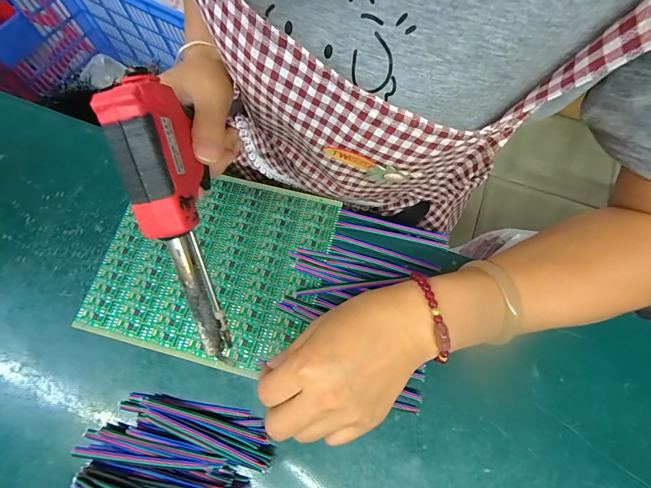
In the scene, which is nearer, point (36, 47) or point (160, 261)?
point (160, 261)

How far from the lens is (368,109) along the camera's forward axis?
0.204 metres

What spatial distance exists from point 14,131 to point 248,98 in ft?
0.918

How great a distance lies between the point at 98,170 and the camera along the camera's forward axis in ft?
1.065

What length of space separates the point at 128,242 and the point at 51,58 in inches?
45.98

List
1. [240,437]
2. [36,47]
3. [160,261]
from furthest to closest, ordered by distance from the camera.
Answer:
[36,47]
[160,261]
[240,437]

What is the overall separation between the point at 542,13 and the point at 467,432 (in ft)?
0.877

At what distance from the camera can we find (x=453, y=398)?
25.6 centimetres

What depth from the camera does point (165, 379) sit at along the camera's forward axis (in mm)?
264

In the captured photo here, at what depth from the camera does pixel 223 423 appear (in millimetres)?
248

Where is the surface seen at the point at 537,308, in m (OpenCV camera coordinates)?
(0.143, 0.043, 0.221)

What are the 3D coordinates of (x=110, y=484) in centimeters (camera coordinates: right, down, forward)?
(-14.6, 16.2, 22.2)

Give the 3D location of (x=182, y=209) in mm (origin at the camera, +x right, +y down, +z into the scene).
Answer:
(-83, -20, 190)

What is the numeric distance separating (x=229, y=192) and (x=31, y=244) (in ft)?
0.605

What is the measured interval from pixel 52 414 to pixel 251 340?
16.2 centimetres

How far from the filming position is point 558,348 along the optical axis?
26.3 cm

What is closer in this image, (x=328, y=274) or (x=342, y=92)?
(x=342, y=92)

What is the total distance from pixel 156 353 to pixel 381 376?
18.6 cm

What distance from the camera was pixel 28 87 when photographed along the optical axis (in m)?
0.997

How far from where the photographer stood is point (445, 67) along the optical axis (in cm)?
17.9

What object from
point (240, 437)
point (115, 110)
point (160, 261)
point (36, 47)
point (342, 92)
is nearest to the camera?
point (115, 110)

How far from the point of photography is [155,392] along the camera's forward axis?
0.860 ft

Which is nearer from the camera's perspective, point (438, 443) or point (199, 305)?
point (199, 305)
